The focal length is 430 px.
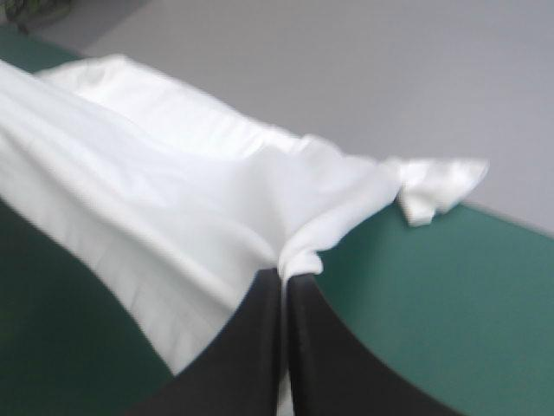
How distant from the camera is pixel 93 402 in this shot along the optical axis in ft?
1.24

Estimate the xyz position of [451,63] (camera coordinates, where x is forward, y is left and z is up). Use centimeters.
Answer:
(63.6, -25.9, 18.3)

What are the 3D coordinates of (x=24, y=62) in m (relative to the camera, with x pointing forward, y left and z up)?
(0.676, 0.393, 0.196)

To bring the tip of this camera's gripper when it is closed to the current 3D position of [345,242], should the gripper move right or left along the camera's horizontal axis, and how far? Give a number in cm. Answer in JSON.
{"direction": "right", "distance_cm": 7.4}

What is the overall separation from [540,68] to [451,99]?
0.502 feet

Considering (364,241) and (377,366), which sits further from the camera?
(364,241)

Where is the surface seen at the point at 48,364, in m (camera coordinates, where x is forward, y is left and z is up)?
(0.397, 0.210, -0.162)

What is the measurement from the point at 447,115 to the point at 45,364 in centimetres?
54.1

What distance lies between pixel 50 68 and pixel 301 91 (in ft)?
1.28

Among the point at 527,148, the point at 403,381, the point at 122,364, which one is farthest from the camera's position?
the point at 527,148

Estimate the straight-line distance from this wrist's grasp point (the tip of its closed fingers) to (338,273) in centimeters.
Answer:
33.0

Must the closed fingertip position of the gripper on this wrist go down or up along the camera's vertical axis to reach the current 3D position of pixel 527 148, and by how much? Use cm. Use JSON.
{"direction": "up", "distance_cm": 8.1}

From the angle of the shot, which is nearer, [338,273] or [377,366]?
[377,366]

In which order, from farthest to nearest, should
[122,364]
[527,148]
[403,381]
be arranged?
[527,148]
[122,364]
[403,381]

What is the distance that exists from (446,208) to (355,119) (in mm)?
172

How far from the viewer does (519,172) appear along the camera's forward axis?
51.4 cm

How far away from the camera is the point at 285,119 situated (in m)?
0.58

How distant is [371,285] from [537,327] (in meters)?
0.15

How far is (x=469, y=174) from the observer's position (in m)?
0.51

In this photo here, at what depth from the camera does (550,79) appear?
0.61 metres

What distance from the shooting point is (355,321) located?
0.41 metres

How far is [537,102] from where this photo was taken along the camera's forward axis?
58.1 cm

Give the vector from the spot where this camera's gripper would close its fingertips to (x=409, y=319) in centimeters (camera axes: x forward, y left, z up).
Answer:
(28.8, -12.6, -9.3)

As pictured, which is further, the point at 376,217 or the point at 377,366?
the point at 376,217

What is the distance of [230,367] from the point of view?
0.07 m

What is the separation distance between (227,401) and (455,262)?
43.1 cm

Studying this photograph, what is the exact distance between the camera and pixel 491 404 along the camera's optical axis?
364 millimetres
